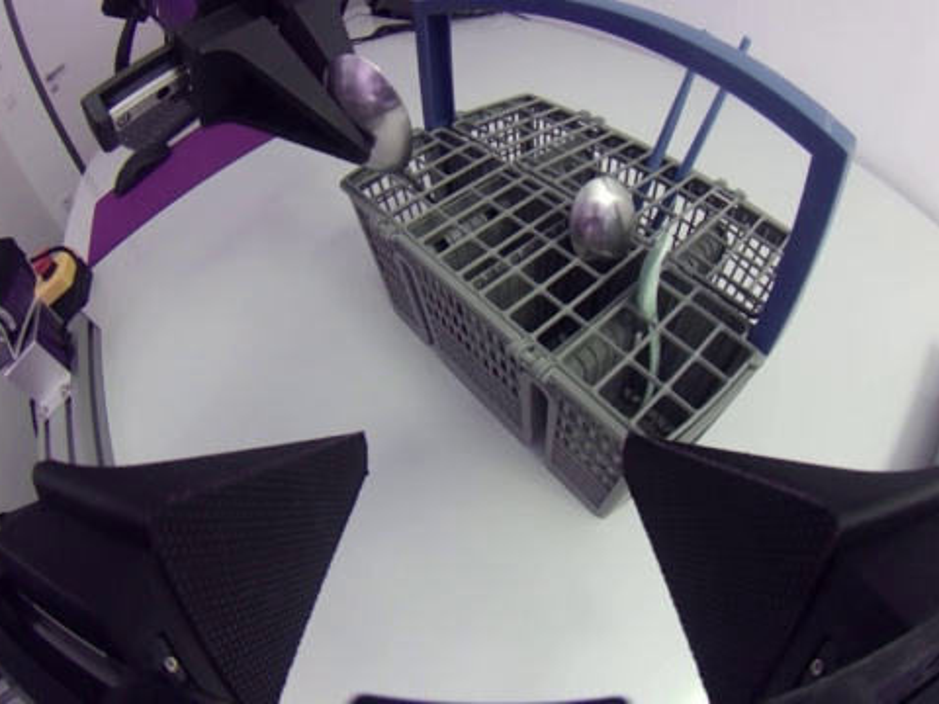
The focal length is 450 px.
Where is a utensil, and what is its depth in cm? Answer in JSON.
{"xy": [603, 212], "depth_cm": 16.4}
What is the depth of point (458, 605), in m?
0.207
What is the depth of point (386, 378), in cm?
29.3
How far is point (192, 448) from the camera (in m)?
0.266
